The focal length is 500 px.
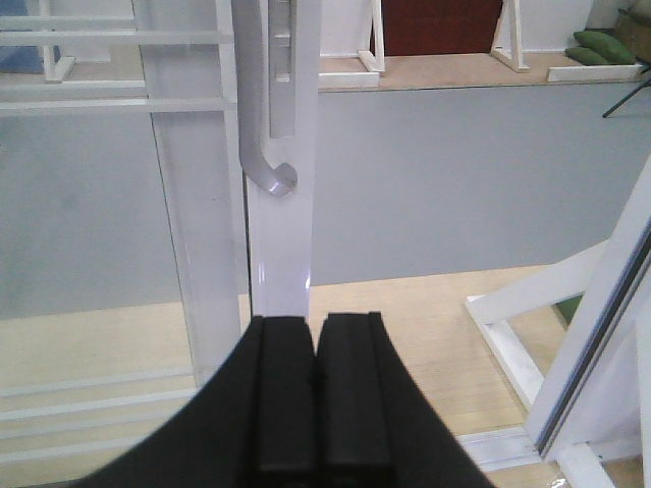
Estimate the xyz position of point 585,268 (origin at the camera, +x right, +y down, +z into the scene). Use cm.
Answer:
(49.5, 4.6, 98.2)

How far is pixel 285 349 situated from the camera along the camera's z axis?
0.10 meters

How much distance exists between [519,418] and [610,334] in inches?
16.09

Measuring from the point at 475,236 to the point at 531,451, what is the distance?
0.82 metres

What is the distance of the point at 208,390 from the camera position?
0.09 metres

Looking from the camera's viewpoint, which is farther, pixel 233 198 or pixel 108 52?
pixel 233 198

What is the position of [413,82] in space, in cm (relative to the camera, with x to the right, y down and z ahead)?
(49.0, -90.5, 279.7)

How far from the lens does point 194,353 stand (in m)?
0.73

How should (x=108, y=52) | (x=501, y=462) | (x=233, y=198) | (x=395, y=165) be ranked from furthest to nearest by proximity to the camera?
(x=395, y=165)
(x=501, y=462)
(x=233, y=198)
(x=108, y=52)

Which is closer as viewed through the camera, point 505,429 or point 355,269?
point 505,429

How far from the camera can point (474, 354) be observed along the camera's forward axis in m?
1.31

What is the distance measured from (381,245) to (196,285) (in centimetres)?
111.1

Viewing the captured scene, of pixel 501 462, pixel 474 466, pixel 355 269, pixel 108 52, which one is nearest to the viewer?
pixel 474 466

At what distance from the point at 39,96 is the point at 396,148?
1842 mm

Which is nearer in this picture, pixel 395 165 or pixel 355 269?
pixel 355 269

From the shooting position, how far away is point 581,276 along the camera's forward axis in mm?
998

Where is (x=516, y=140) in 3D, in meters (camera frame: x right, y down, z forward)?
(0.869, -0.475, 2.312)

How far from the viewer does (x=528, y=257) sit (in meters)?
1.69

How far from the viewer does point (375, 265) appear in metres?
1.61

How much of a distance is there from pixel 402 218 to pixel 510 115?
3.557 feet

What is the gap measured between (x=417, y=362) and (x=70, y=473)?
78.3cm

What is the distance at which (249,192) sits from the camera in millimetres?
578

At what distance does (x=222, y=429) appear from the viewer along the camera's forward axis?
76 mm
